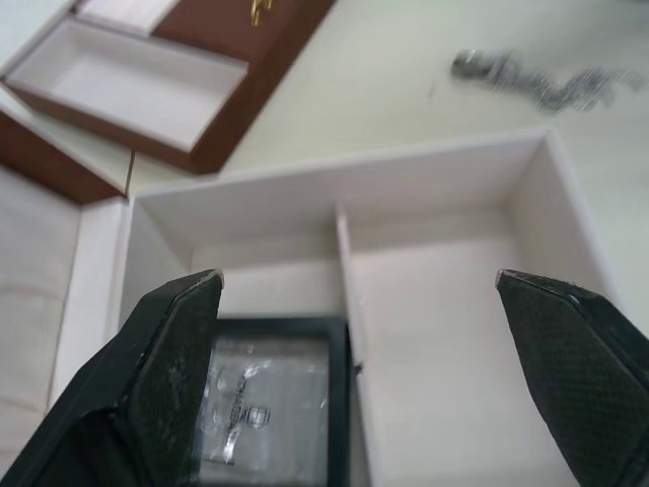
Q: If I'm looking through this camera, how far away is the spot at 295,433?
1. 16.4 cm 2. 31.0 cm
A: 1.
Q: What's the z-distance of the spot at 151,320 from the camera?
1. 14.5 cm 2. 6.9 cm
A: 2.
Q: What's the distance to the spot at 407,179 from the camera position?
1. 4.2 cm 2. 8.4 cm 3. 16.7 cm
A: 3.
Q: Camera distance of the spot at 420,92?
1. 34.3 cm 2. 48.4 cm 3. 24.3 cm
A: 3.
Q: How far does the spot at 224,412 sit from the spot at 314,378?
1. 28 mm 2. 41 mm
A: 2.
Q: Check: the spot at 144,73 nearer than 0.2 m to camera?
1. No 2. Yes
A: 1.
